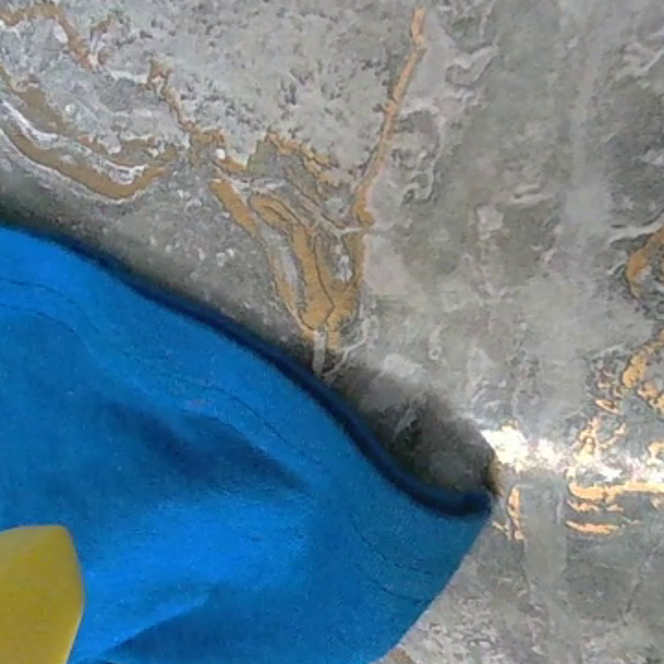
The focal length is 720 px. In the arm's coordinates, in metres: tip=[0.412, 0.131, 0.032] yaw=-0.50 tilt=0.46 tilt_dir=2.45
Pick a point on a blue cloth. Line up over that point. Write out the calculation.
Blue cloth: pixel (2, 382)
Where the gripper would land: (439, 515)
Offset right in the picture ≈ -0.094 m
Offset up in the picture ≈ 0.000 m
Picture right, in the arm's axes = (cos(yaw), sin(yaw)) = (cos(-0.50), sin(-0.50)) = (0.878, -0.479)
Picture up, in the arm's axes = (-sin(yaw), cos(yaw)) = (0.479, 0.878)
Move = offset right × picture right + offset up × picture up = -0.094 × (0.878, -0.479) + 0.000 × (0.479, 0.878) = (-0.083, 0.045) m
Goal = tip + move = (0.412, 0.131) + (-0.083, 0.045) = (0.329, 0.176) m
Length of the move = √((-0.083)² + 0.045²) = 0.094 m
Already lined up (within 0.02 m)? 0.094 ≥ 0.02, so no
